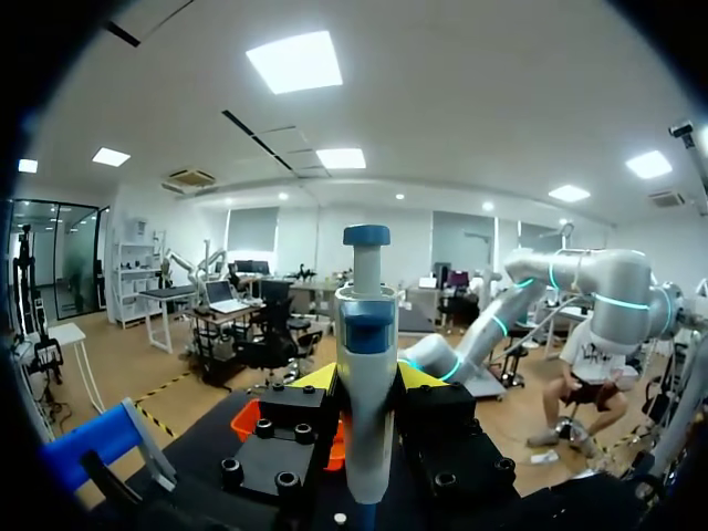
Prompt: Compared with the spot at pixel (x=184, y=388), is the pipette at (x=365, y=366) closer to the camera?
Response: Yes.

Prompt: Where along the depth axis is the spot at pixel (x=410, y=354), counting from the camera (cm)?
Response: Roughly 57.6 cm.

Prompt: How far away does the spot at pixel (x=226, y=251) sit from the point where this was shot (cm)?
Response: Roughly 303.9 cm.

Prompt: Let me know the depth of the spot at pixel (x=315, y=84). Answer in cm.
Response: Roughly 130.8 cm.

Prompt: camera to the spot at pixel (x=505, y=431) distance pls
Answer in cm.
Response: Roughly 133.1 cm.

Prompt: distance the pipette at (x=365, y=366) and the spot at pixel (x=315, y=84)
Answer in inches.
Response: Roughly 77.5 in.

